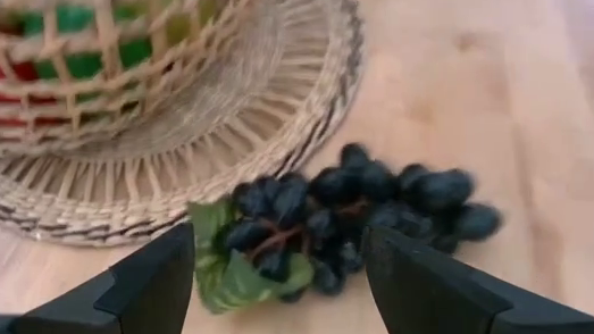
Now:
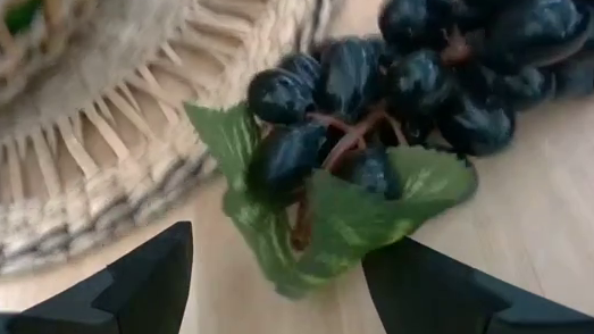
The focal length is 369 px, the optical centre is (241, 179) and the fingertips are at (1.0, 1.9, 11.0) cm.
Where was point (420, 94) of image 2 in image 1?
[317, 230]
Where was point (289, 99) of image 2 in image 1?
[251, 204]
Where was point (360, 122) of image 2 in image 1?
[287, 230]
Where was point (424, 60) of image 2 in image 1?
[324, 214]
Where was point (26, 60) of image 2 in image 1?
[127, 109]
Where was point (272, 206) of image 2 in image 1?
[225, 258]
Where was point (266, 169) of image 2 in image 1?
[224, 239]
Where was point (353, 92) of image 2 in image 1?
[285, 214]
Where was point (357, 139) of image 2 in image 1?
[279, 239]
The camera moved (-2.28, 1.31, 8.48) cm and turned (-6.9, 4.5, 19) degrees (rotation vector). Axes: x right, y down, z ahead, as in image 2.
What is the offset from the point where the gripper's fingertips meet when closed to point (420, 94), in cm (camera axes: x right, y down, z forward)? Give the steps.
Match in image 1: (317, 230)
Lens distortion: small
Without the rotation = (317, 230) rotated by (6.9, -4.5, -19) degrees = (292, 163)
Parallax in x = 292 - 420 = -128 px
Pixels from centre = 292 - 241 = 51 px
Depth = (focal length · move right - pixels from centre · move ahead) / parallax = (369 · (-2.28) - 51 · 8.48) / (-128) = (-841.32 - 432.48) / (-128) = -1273.8 / (-128) = 10.0 cm
Right of the camera = (x - centre x) · depth / focal length = (420 - 241) · 10.0 / 369 = 4.9 cm
Down from the camera = (y - centre y) · depth / focal length = (94 - 179) · 10.0 / 369 = -2.3 cm
Offset = (right, down, depth) - fingertips = (4.9, -2.3, 10.0) - (1.0, 1.9, 11.0) = (3.9, -4.2, -1.0) cm
Would the fingertips close on that exact spot? no
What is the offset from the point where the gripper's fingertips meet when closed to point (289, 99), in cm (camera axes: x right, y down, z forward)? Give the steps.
Match in image 1: (251, 204)
Lens distortion: small
Without the rotation = (251, 204) rotated by (6.9, -4.5, -19) degrees = (223, 160)
Parallax in x = 223 - 289 = -66 px
Pixels from centre = 223 - 241 = -18 px
Depth = (focal length · move right - pixels from centre · move ahead) / parallax = (369 · (-2.28) - (-18) · 8.48) / (-66) = (-841.32 - (-152.64)) / (-66) = -688.68 / (-66) = 10.4 cm
Right of the camera = (x - centre x) · depth / focal length = (289 - 241) · 10.4 / 369 = 1.4 cm
Down from the camera = (y - centre y) · depth / focal length = (99 - 179) · 10.4 / 369 = -2.3 cm
Offset = (right, down, depth) - fingertips = (1.4, -2.3, 10.4) - (1.0, 1.9, 11.0) = (0.4, -4.2, -0.6) cm
Would the fingertips close on that exact spot? no
